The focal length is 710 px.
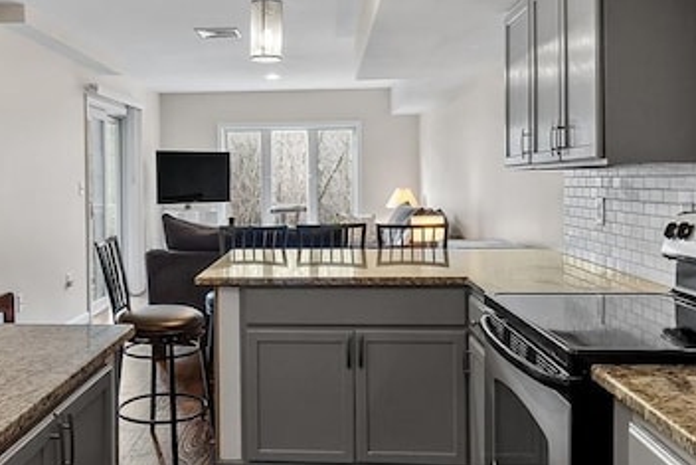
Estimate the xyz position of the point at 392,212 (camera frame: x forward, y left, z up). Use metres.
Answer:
(7.73, -0.47, 0.22)

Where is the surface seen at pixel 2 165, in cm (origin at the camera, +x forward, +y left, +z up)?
(440, 221, 43)

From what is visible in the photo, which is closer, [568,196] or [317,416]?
[317,416]

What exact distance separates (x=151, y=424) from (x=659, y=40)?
106 inches

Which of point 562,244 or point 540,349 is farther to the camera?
point 562,244

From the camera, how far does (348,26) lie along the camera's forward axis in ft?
16.3

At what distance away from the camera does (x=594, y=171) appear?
315 cm

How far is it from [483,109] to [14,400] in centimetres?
496

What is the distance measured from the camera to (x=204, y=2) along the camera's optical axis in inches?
166

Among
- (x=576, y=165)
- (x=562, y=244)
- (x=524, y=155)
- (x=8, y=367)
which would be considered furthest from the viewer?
(x=562, y=244)

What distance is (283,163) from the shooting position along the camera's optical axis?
919 cm

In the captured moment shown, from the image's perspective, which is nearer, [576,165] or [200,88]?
[576,165]

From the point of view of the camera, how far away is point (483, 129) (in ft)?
19.1

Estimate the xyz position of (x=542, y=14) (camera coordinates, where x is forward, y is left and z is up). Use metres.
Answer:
(2.74, -0.75, 0.84)

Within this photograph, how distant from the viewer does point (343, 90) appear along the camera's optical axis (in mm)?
8908

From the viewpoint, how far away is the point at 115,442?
5.81 ft

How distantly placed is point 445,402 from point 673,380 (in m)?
1.47

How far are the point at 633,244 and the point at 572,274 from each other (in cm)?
27

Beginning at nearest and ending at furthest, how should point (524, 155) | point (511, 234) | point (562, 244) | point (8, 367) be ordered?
1. point (8, 367)
2. point (524, 155)
3. point (562, 244)
4. point (511, 234)

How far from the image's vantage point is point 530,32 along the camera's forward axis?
9.53 ft

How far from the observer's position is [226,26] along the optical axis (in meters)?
4.89

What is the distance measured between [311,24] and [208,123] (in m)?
4.37

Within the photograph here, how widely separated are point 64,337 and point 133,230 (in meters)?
6.37
